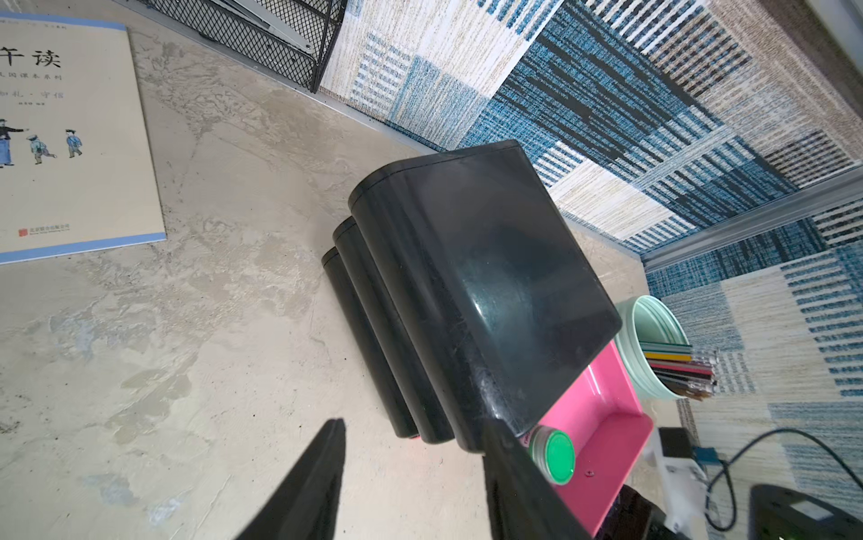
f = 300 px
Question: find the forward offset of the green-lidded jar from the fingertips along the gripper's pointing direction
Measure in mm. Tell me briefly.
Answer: Still 78 millimetres.

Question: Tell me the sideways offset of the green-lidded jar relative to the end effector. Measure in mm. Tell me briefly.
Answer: My estimate is 94 millimetres right.

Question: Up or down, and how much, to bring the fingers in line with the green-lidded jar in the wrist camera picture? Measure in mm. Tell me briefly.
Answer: 122 millimetres down in the tool frame.

